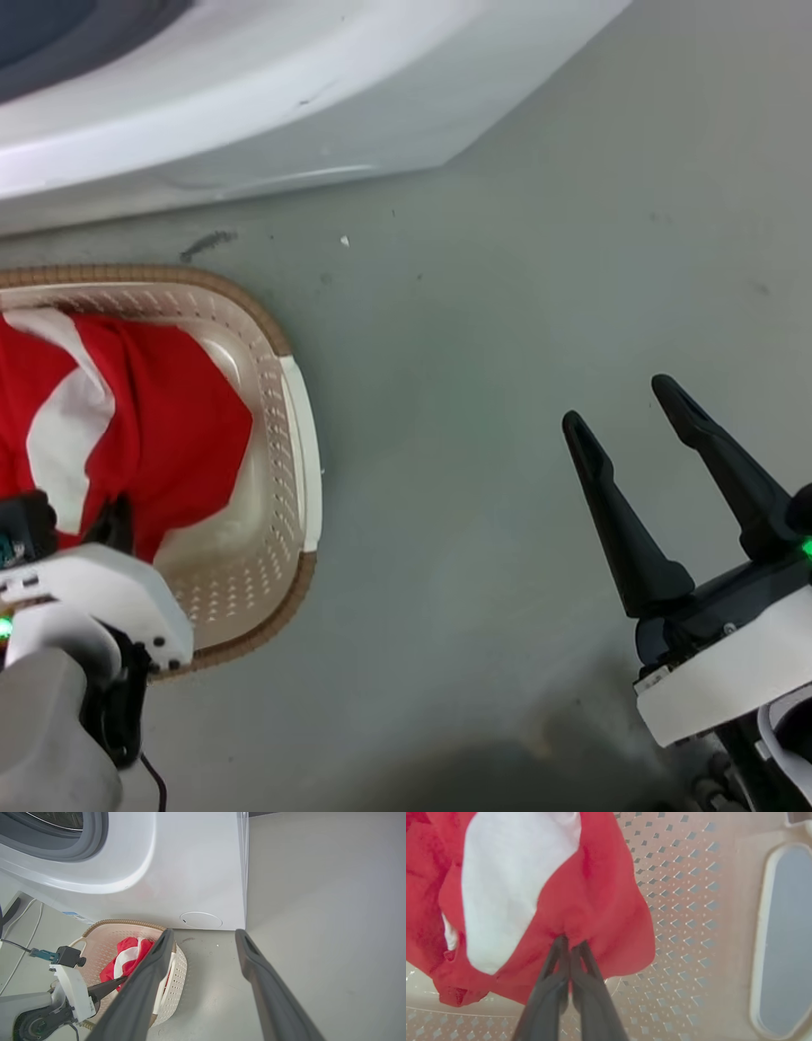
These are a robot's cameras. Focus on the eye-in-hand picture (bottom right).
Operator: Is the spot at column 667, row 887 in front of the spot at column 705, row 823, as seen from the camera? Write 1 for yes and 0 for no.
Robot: 0
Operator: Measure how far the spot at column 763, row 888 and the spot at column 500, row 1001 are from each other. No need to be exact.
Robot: The distance is about 232 mm.
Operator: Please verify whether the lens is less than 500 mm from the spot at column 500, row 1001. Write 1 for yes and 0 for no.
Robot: 1
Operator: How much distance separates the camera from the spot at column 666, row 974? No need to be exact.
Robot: Looks like 216 mm.
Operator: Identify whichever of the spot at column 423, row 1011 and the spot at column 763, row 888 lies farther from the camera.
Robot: The spot at column 423, row 1011, I'd say.
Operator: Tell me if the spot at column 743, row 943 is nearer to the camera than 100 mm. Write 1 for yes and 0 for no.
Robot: 0
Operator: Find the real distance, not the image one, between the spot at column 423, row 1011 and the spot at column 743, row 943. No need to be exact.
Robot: It's about 251 mm.
